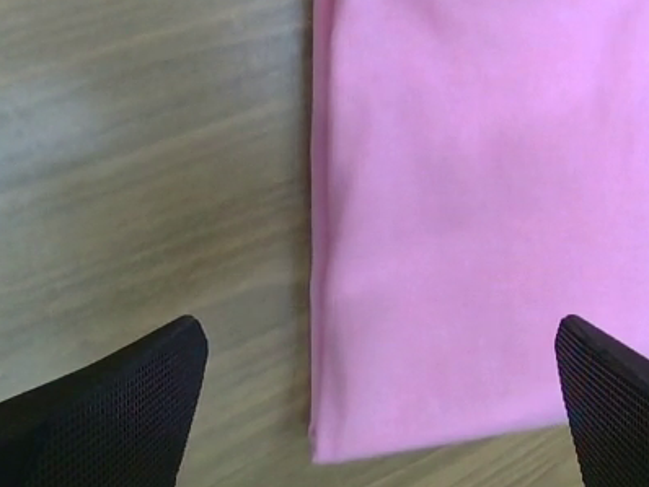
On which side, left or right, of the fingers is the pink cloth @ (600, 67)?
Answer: Right
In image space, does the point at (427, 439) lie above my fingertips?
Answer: No
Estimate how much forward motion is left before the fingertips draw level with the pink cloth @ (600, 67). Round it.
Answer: 11 centimeters
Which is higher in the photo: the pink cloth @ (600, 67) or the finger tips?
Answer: The pink cloth @ (600, 67)
